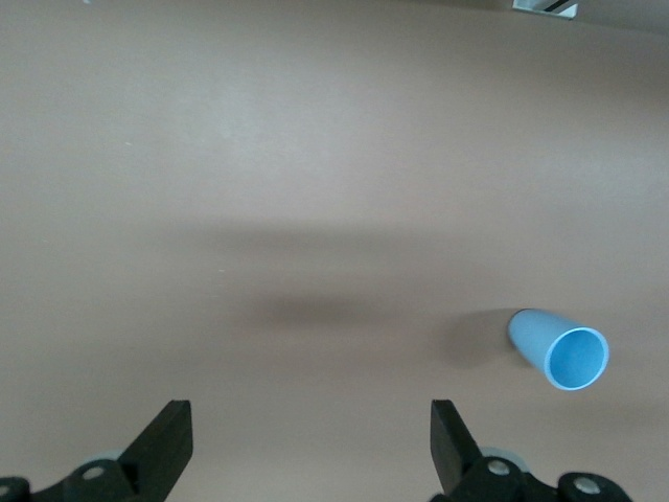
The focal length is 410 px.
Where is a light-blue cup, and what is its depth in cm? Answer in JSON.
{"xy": [566, 349], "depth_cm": 49.6}
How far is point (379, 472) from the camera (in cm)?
57.0
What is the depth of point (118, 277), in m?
0.479
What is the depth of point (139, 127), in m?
0.454
